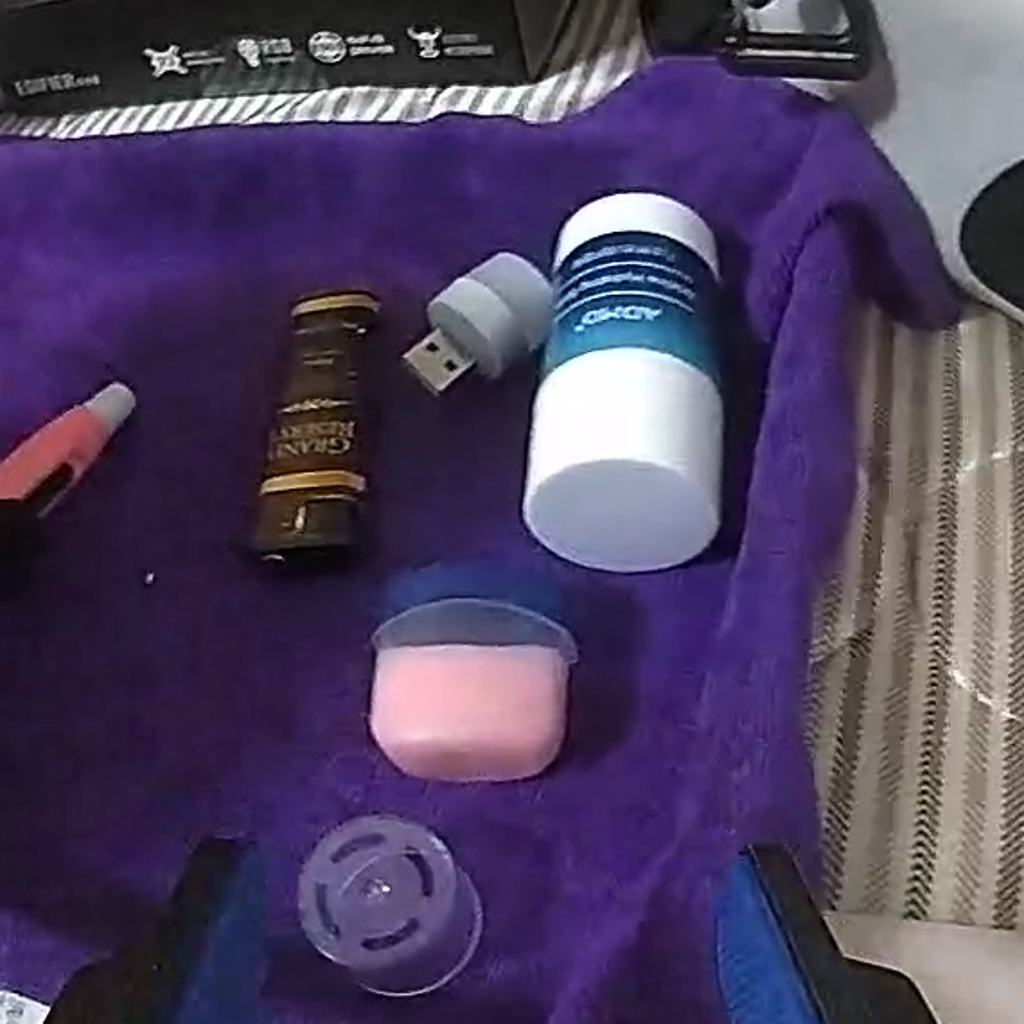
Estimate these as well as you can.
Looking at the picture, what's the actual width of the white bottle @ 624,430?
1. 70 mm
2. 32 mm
2
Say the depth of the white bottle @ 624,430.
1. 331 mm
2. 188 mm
2
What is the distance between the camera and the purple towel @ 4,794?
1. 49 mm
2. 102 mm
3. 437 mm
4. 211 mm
4
